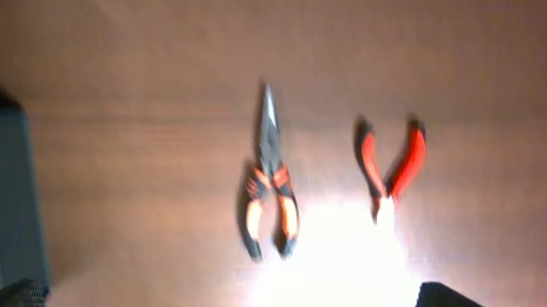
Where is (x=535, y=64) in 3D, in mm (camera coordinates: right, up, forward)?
(263, 90, 420)

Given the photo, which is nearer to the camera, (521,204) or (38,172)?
(38,172)

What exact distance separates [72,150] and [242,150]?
15.7 centimetres

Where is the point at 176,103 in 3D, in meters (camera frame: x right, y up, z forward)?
(-0.089, 0.046, 0.344)

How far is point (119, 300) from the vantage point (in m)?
0.37

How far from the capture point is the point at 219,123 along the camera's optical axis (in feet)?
1.17

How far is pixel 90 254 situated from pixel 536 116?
480mm

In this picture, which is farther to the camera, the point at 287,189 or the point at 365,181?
the point at 365,181

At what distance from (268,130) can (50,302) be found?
27.7cm

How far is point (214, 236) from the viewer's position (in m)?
0.38

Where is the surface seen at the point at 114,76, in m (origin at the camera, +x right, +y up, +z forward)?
(-0.141, 0.069, 0.326)

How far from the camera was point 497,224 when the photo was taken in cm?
45.5

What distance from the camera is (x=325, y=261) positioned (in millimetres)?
415

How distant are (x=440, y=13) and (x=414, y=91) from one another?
75 millimetres

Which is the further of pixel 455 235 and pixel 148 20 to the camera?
pixel 455 235

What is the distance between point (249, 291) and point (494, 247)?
283 mm

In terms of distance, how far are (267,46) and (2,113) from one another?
229 millimetres

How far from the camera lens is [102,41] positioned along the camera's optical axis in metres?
0.32

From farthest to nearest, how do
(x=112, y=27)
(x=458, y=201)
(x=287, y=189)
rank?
1. (x=458, y=201)
2. (x=287, y=189)
3. (x=112, y=27)

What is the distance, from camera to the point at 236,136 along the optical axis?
0.36 m

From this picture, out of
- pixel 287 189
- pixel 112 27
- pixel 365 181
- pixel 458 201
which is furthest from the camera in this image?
pixel 458 201

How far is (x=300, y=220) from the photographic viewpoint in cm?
39.8

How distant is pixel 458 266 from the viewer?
1.494 ft
